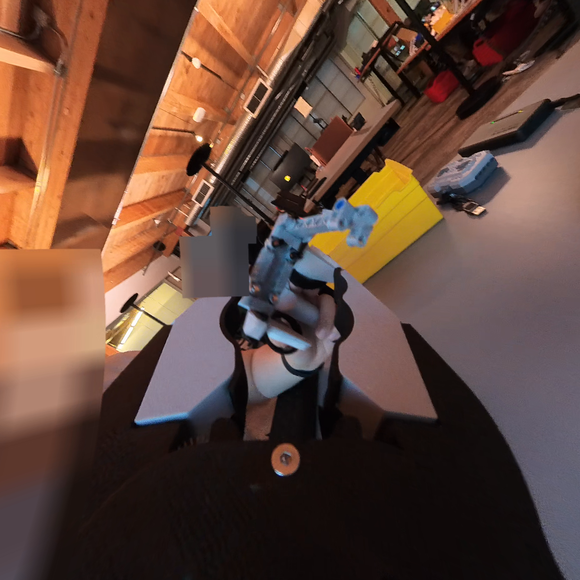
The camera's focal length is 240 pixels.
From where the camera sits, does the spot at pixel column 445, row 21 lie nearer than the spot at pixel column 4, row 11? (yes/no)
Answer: No.
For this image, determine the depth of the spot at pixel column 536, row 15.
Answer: 2.36 m.
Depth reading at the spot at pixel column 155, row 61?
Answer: 2.29 m.
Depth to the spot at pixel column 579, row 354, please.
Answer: 0.17 m.
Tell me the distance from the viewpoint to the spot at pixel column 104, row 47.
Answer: 2.23 m.
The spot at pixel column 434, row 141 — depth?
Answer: 2.74 m.
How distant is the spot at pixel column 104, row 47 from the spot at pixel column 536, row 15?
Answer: 4.12 m.
